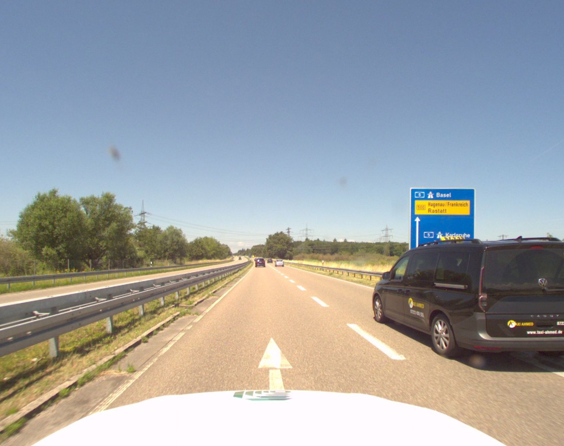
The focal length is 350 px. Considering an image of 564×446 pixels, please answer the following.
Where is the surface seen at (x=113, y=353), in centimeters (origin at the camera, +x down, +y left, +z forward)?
(200, 261, 512)

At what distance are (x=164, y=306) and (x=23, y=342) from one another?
629 centimetres

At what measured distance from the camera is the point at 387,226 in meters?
19.4

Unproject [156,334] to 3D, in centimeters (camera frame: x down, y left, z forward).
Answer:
(226, 260, 690)

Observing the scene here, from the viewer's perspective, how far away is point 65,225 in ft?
129

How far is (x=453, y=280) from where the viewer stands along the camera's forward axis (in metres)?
5.31

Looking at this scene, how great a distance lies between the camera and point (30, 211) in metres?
40.2

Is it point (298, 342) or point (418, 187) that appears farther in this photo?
point (418, 187)

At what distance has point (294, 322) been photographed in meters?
8.12

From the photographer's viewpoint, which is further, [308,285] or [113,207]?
[113,207]

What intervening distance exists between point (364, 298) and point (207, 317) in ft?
21.2

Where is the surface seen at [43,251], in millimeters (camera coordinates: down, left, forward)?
(3102, 26352, 37003)

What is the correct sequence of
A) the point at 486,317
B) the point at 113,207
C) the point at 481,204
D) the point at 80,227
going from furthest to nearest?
the point at 113,207, the point at 80,227, the point at 481,204, the point at 486,317

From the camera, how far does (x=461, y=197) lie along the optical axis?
1905 cm

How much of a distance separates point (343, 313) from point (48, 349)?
6.86 m

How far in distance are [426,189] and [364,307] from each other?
10.7 m

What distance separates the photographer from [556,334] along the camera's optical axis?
154 inches

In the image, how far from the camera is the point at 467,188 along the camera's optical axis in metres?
19.1

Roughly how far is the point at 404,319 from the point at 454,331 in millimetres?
1762

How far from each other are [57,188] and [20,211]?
4976mm

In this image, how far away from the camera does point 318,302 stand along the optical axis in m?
12.0

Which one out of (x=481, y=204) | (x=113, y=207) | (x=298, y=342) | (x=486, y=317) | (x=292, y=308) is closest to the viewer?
(x=486, y=317)

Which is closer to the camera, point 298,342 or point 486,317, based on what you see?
point 486,317
